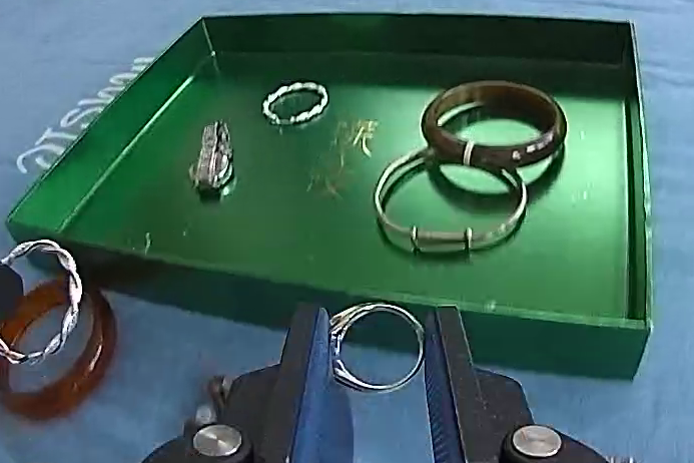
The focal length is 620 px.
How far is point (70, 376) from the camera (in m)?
0.233
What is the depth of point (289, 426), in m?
0.080
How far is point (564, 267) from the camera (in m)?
0.252
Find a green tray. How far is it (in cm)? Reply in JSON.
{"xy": [297, 185], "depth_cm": 31.6}
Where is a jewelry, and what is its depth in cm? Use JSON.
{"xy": [302, 86], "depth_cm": 38.6}
